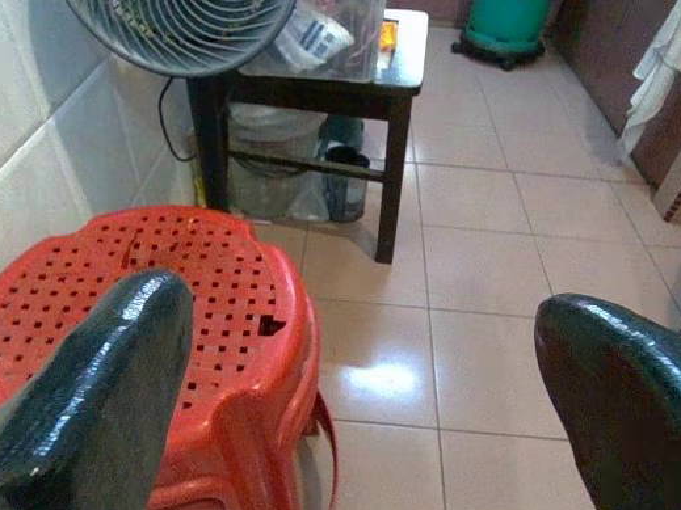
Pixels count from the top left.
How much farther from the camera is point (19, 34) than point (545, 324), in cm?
47.6 cm
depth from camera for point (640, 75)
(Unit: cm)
138.2 cm
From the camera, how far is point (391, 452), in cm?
86.8 cm
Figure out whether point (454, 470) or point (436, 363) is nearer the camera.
Point (454, 470)
